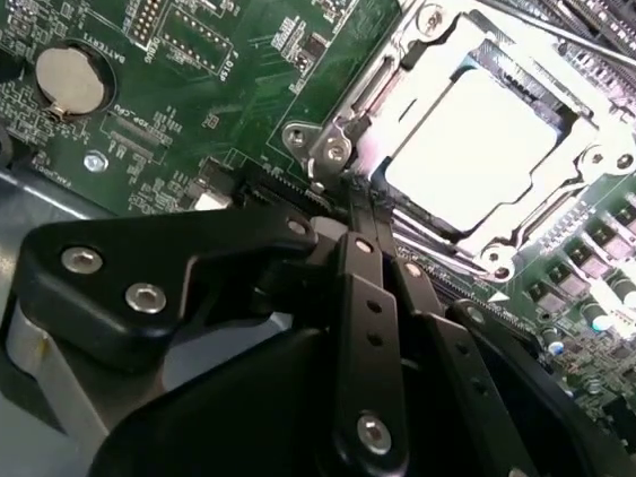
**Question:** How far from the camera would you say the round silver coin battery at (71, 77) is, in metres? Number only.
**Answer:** 0.134

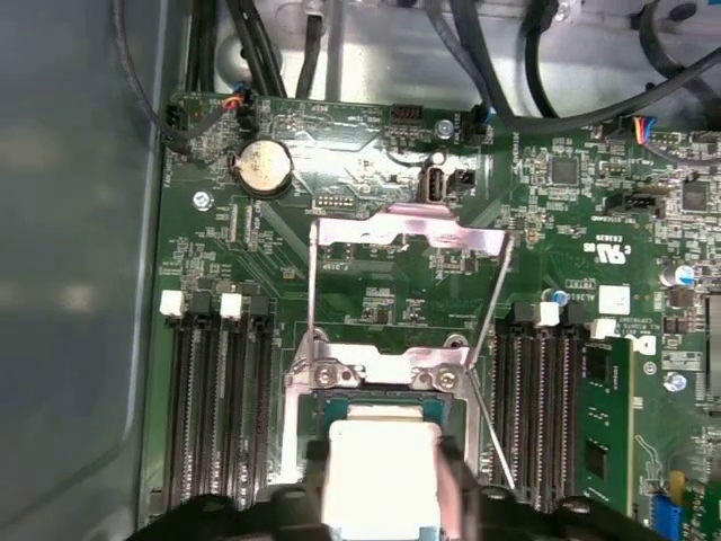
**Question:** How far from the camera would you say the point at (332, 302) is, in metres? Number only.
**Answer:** 0.175

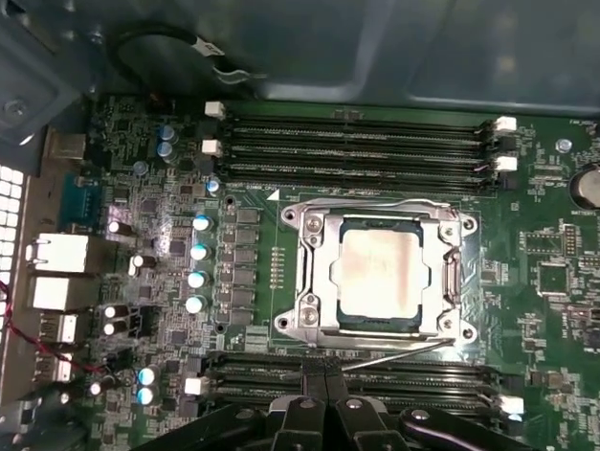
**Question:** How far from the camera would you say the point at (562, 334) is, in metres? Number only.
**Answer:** 0.192

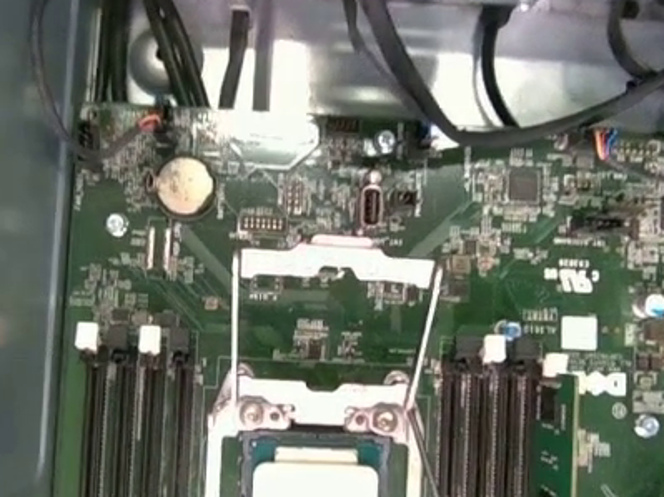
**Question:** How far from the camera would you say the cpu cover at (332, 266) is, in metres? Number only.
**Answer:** 0.236

